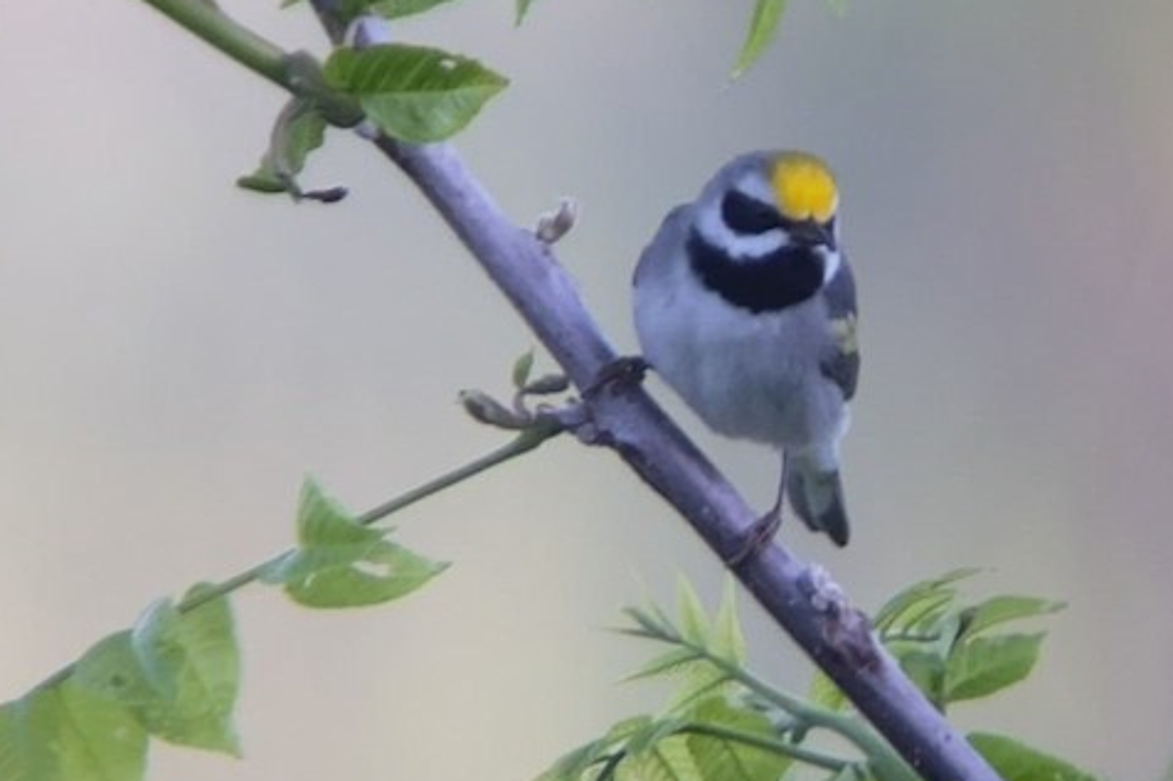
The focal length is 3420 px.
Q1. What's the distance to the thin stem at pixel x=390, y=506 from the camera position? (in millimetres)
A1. 882 millimetres

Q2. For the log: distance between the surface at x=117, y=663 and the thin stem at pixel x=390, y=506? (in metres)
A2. 0.081 metres

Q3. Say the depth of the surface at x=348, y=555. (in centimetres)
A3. 85.2 centimetres

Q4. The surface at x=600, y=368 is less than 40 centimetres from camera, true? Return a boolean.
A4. false

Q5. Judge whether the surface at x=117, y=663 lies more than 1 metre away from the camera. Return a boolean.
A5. false

